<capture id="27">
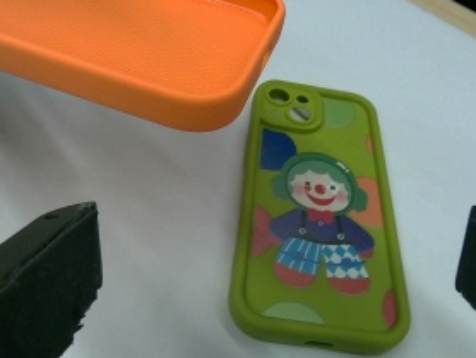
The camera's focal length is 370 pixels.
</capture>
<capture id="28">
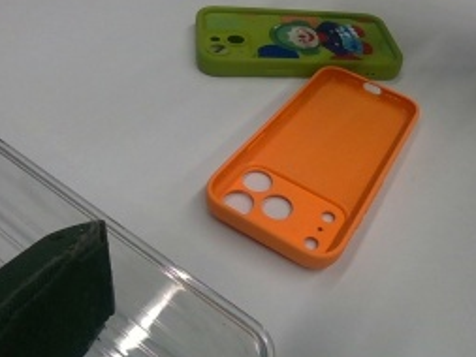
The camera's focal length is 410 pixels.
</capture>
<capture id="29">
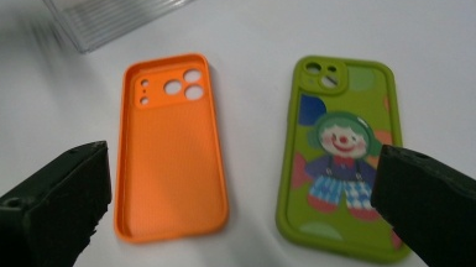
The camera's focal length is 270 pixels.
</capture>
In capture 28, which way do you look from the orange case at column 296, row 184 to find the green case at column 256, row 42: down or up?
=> up
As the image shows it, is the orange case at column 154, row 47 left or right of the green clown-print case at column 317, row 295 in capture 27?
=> left
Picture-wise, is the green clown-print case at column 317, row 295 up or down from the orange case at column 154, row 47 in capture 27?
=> down
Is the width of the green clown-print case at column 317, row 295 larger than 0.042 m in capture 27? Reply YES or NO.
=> YES
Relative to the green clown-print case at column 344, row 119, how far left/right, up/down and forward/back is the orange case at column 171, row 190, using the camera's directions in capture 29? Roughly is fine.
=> left 0.12 m, then down 0.05 m, then back 0.00 m
